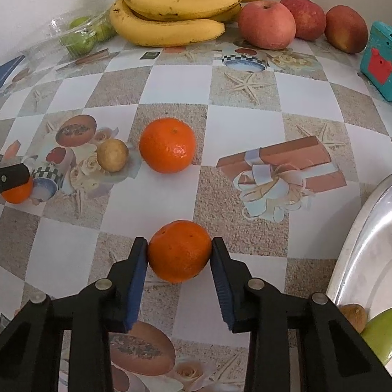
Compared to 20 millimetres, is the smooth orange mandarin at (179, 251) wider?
Yes.

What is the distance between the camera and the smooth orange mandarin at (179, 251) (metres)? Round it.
0.10 metres.

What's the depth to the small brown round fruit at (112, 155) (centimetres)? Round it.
16 centimetres.

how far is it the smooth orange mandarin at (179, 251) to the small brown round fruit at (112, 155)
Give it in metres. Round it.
0.09 metres.

